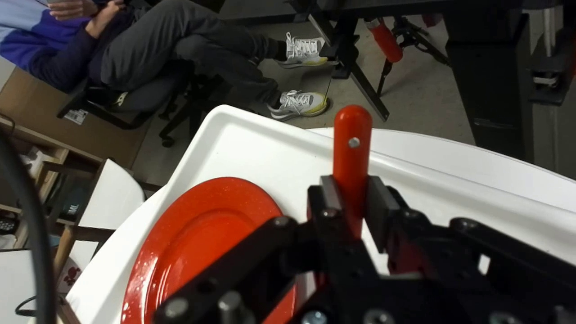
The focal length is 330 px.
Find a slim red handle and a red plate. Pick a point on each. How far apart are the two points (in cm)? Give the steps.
Slim red handle: at (353, 122), depth ≈ 14.4 cm
Red plate: at (225, 207), depth ≈ 39.2 cm
Difference across the image ≈ 12.5 cm
Depth difference = 39.2 − 14.4 = 24.8 cm
Distance = √(difference across the image² + depth difference²) = √(12.5² + 24.8²) = 27.8 cm
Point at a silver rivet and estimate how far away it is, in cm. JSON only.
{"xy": [354, 142], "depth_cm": 14.8}
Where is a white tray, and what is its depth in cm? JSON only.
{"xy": [246, 146], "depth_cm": 43.3}
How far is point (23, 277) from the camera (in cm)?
115.0
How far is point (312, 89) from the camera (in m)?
1.509
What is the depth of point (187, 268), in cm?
40.1
